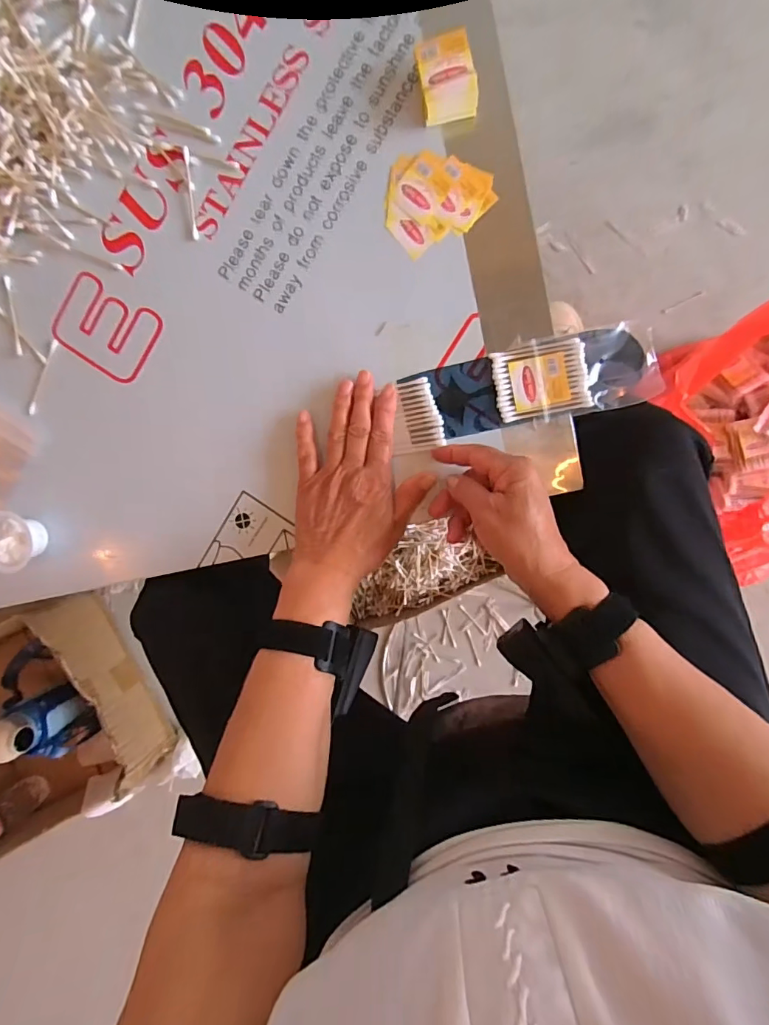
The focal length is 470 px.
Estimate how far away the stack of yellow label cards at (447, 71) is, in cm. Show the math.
Edges: (443, 33), (457, 123)
Physical span ≈ 7.1 cm
Apparent span = sqrt((457 - 443)^2 + (123 - 33)^2) = 91 px
Distance from the camera = focal length * physical span / apparent span = 470 * 7.1 / 91 = 36.7 cm
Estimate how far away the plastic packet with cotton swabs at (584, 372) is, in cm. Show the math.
Edges: (494, 385), (657, 359)
Physical span ≈ 13.4 cm
Apparent span = sqrt((657 - 494)^2 + (385 - 359)^2) = 165 px
Distance from the camera = focal length * physical span / apparent span = 470 * 13.4 / 165 = 38.2 cm
